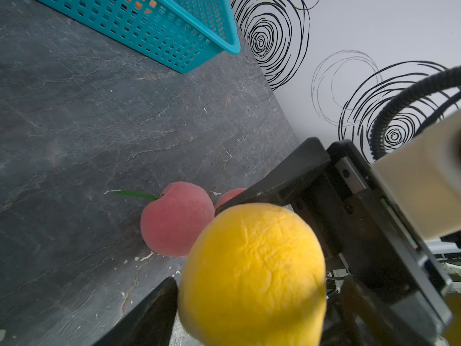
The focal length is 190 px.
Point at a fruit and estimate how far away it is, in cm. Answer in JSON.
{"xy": [253, 275], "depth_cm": 7.5}
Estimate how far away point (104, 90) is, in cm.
23.6
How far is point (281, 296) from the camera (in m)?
0.074
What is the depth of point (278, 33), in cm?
62.7
